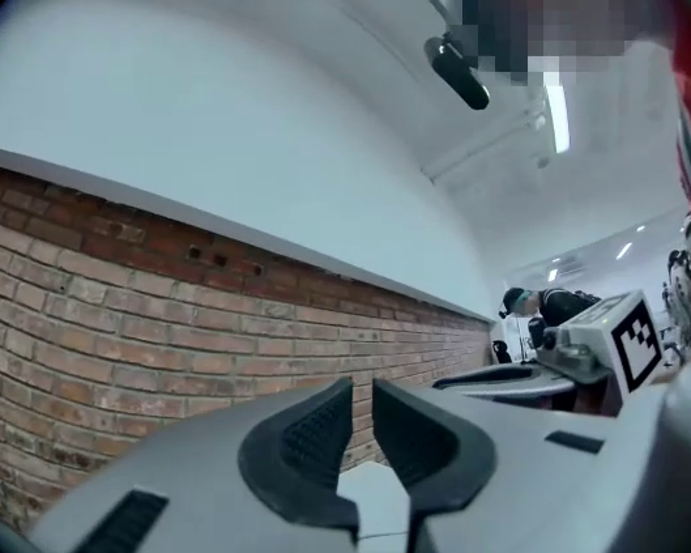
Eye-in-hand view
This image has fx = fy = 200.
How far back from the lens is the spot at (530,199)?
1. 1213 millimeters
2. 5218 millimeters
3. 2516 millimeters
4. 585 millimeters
3. 2516 millimeters
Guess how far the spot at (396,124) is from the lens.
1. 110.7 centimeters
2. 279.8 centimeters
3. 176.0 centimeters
3. 176.0 centimeters
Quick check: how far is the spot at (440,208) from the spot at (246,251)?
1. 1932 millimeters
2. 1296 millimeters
1. 1932 millimeters
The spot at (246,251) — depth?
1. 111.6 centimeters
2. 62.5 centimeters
2. 62.5 centimeters
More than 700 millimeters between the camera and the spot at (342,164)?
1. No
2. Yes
2. Yes
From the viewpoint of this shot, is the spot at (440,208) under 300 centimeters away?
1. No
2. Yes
2. Yes
